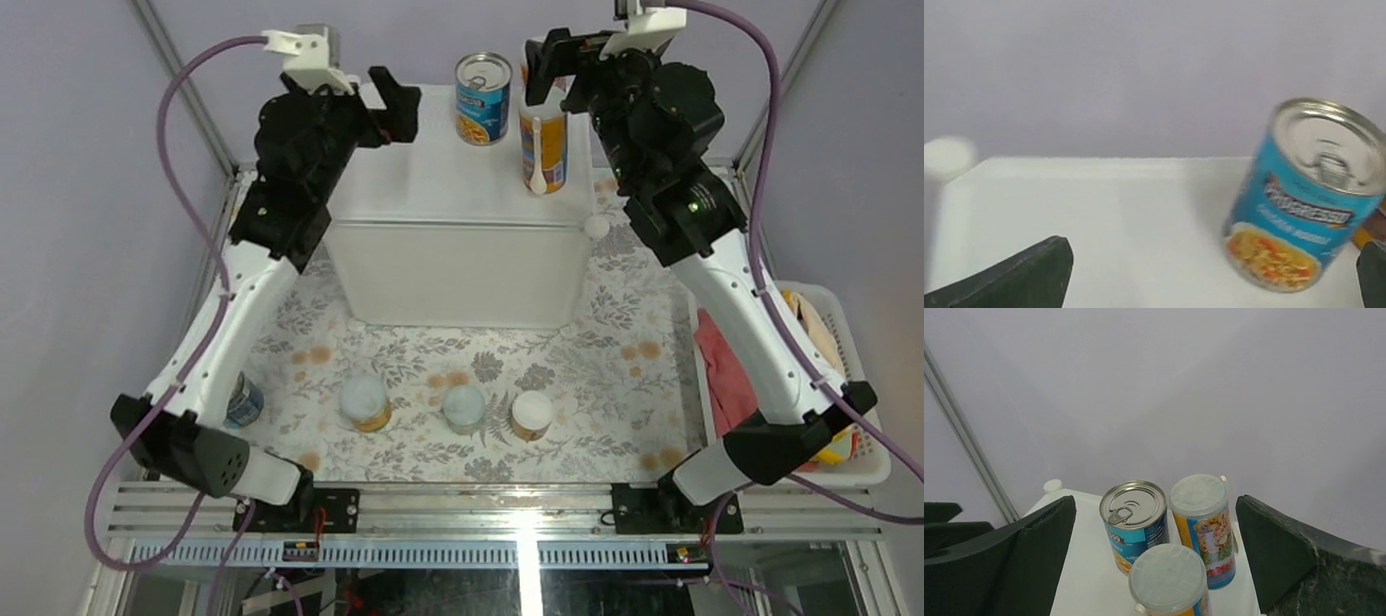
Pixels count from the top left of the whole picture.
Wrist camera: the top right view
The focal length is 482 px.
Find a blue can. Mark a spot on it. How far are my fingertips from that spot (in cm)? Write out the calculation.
Where the fingertips would meet: pixel (1209, 249), depth ≈ 14.9 cm
Blue can: pixel (1311, 196), depth ≈ 27.4 cm
Ahead = object depth - fingertip depth = 27.4 - 14.9 = 12.5 cm
Right of the fingertips ≈ 5.5 cm
Down from the fingertips ≈ -1.5 cm
Total distance = √(ahead² + right² + down²) = √(12.5² + 5.5² + (-1.5)²) = 13.7 cm
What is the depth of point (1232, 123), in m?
0.590
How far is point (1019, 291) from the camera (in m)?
0.113
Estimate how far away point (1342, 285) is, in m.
0.361
